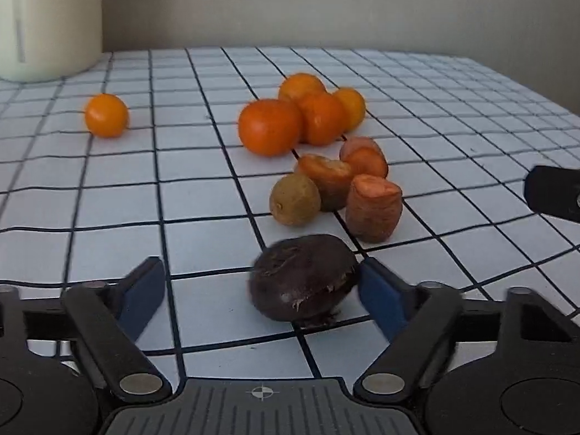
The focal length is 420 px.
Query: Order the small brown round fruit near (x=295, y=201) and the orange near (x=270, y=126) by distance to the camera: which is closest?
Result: the small brown round fruit
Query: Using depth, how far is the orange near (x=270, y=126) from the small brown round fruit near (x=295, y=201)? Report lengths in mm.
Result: 74 millimetres
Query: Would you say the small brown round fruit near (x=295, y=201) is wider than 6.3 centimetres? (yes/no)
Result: no
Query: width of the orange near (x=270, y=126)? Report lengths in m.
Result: 0.041 metres
